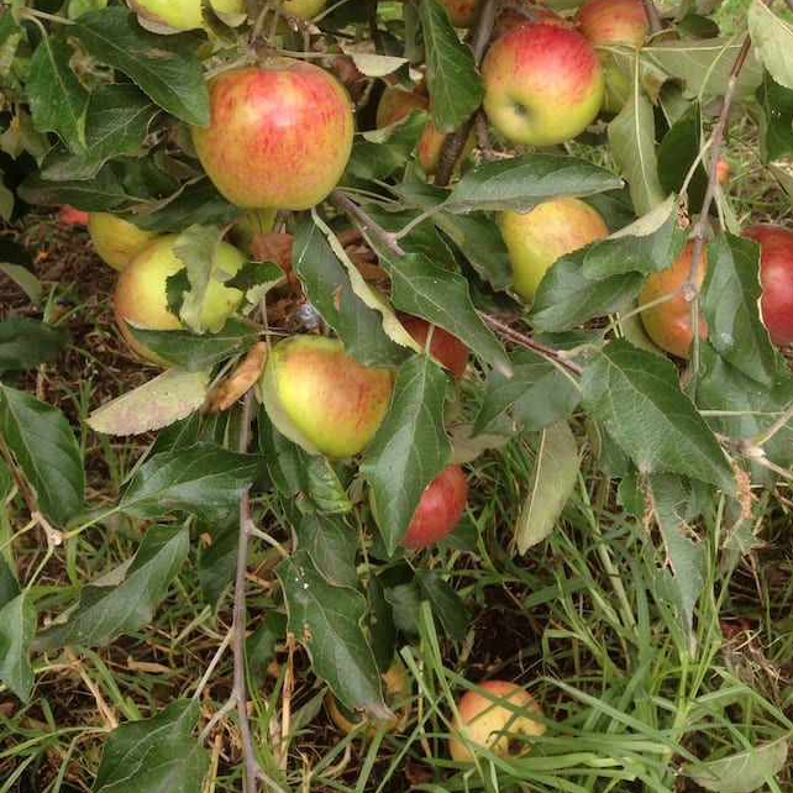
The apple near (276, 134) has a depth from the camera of 66 cm.
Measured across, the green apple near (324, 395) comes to 6 cm.
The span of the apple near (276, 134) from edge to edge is 7 cm.
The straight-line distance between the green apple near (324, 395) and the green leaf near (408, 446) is 9 cm.
